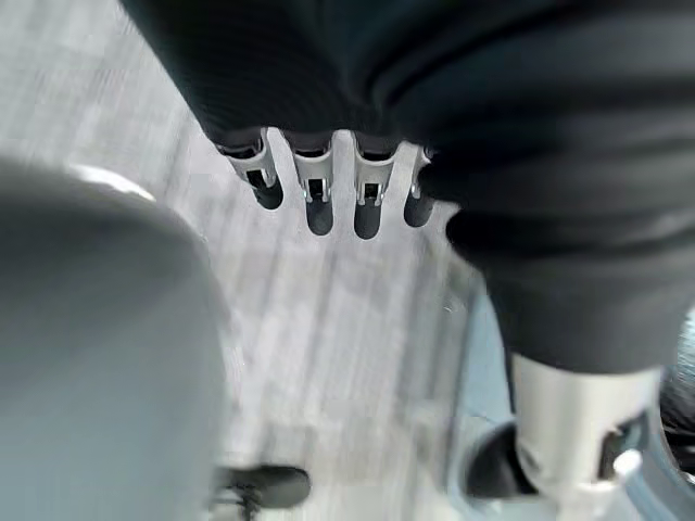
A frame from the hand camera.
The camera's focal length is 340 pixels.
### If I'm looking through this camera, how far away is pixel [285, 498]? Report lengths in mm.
548 mm

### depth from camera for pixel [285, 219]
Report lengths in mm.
597 mm

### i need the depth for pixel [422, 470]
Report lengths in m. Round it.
0.63 m

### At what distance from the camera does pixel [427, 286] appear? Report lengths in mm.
659 mm

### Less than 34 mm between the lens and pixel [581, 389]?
no

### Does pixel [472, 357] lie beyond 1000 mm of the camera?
no

